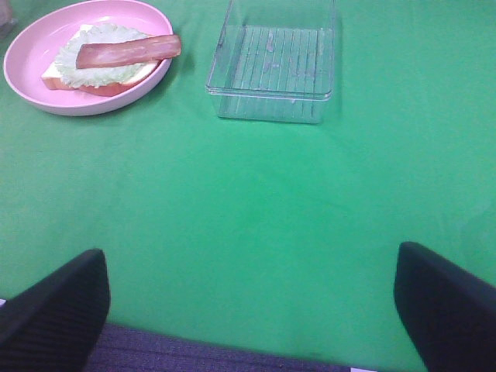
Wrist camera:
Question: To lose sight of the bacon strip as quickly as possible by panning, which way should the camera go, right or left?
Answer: right

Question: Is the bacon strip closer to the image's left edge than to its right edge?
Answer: yes

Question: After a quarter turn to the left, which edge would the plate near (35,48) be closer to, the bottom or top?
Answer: bottom

